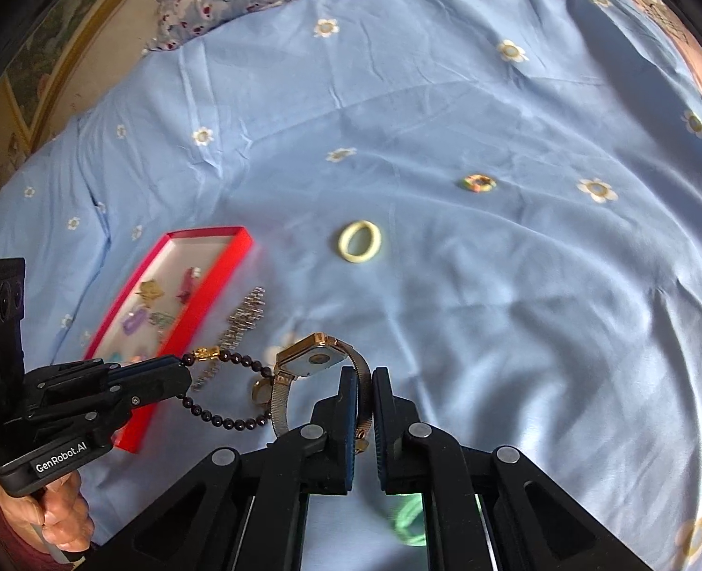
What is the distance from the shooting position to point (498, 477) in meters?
0.06

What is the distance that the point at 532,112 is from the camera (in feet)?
0.97

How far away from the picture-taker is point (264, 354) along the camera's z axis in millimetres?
217

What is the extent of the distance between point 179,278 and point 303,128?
1.062 ft

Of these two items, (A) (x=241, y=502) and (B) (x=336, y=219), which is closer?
(A) (x=241, y=502)

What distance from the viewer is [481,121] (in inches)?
12.68

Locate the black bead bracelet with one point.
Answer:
(224, 387)

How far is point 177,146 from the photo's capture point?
0.50 metres

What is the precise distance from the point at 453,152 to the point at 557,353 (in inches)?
10.55

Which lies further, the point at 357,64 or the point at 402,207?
the point at 357,64

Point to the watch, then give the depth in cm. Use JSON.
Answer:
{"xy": [315, 359], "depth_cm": 13.5}

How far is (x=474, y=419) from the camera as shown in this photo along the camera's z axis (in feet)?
0.43

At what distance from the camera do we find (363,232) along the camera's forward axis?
25.4 cm

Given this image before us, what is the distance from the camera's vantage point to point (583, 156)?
0.794ft

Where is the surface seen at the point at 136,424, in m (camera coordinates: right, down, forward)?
(-0.209, 0.129, 0.195)

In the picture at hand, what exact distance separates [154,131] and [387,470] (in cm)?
76.6

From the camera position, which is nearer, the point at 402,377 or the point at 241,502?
the point at 241,502

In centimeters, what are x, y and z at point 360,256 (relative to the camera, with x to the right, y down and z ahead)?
(0.8, -2.4, 24.0)

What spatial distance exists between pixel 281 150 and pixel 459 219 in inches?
14.88
